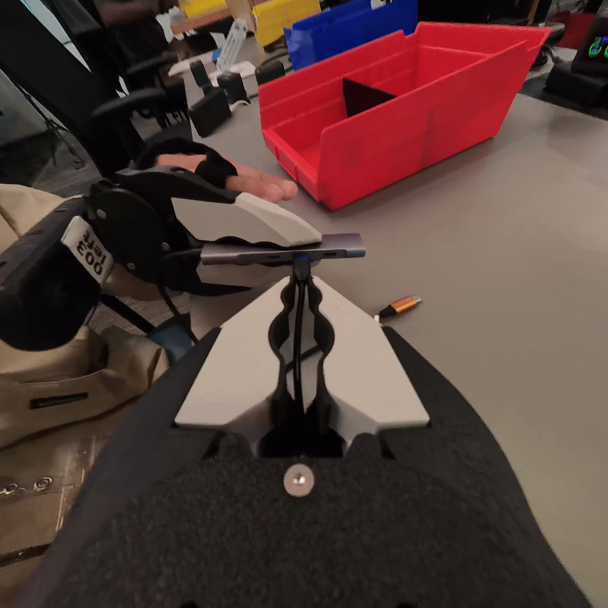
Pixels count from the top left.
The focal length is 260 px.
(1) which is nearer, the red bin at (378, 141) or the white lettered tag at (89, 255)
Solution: white lettered tag
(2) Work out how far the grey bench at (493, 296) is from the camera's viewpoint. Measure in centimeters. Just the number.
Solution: 22.7
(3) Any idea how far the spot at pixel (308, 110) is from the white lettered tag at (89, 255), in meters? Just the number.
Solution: 0.402
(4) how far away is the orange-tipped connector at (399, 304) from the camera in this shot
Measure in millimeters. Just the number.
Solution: 231
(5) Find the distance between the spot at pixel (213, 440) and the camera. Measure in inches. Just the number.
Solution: 2.4
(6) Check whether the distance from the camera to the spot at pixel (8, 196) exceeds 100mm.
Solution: Yes
